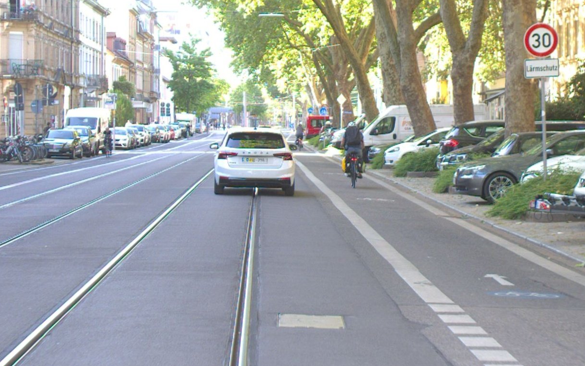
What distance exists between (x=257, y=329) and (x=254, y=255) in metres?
6.68

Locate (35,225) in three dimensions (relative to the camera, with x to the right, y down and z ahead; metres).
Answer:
(-3.68, 0.60, 23.54)

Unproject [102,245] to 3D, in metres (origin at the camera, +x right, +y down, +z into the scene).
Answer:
(-2.28, 0.75, 19.81)

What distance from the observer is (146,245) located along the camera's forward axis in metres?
20.1

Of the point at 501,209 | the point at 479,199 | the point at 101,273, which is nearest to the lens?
the point at 101,273

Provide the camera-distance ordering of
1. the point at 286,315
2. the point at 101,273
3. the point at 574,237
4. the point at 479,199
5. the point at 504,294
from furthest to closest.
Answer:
the point at 479,199
the point at 574,237
the point at 101,273
the point at 504,294
the point at 286,315

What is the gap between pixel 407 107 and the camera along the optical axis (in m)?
68.0

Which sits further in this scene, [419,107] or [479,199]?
[419,107]

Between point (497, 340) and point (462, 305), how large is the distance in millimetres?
2142

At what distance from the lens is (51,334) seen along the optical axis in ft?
38.5

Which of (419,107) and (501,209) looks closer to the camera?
(501,209)

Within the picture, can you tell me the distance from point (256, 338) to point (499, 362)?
1.90 m

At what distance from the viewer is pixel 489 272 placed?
17.6 m

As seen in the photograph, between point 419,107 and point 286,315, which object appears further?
point 419,107

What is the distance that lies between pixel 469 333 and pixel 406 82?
59652mm

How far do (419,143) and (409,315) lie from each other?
142ft

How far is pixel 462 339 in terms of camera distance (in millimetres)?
11873

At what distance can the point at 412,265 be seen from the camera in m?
18.0

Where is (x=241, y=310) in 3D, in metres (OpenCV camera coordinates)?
(-0.41, 1.02, 13.25)

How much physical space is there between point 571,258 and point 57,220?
8.42m

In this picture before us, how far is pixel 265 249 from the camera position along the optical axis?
19298 mm

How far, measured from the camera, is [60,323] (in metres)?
12.5

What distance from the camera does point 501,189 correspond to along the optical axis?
32555mm
